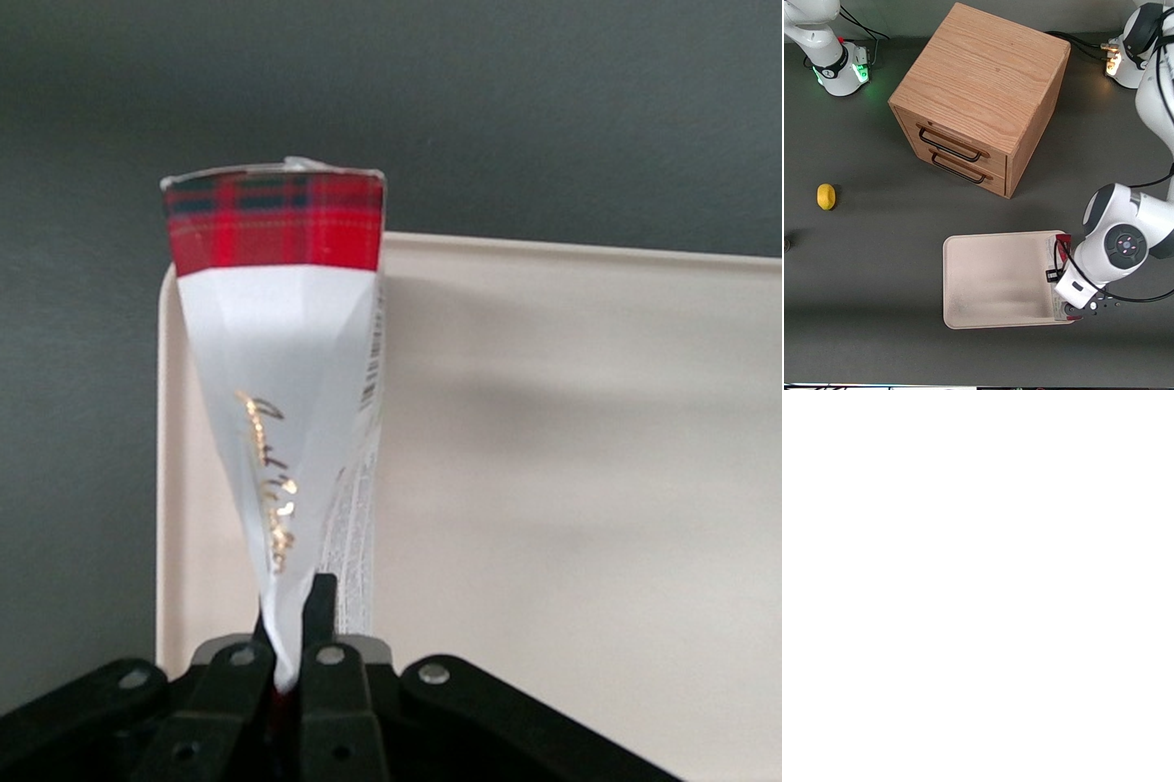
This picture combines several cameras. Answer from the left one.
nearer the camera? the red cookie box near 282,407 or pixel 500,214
red cookie box near 282,407
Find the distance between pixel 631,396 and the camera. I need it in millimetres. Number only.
296
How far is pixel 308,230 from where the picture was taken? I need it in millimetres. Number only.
121
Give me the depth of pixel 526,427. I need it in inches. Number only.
11.4
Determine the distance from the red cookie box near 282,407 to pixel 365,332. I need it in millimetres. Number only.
23
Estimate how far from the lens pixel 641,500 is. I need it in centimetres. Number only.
30.2
